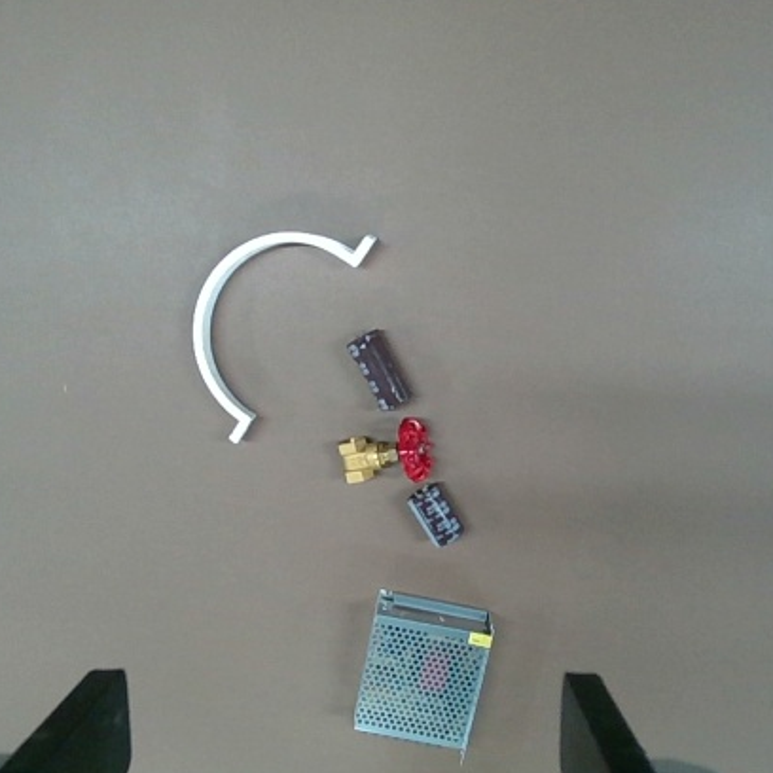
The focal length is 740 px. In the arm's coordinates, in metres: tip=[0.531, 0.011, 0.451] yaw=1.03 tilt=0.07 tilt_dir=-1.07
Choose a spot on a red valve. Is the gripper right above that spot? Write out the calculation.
Red valve: at (412, 432)
Where the gripper would land: (396, 436)
Error right in the image ~ 0.012 m
Error up in the image ~ 0.001 m
Image right, in the arm's axes = (cos(yaw), sin(yaw)) = (cos(1.03), sin(1.03)) = (0.515, 0.857)
Image up, in the arm's axes = (-sin(yaw), cos(yaw)) = (-0.857, 0.515)
Move = error right * image right + error up * image up = 0.012 * (0.515, 0.857) + 0.001 * (-0.857, 0.515) = (0.005, 0.011) m
New position = tip + move = (0.531, 0.011) + (0.005, 0.011) = (0.536, 0.022) m
Length of the move = sqrt(0.005**2 + 0.011**2) = 0.012 m
Lined up (within 0.02 m)? 0.012 < 0.02, so yes
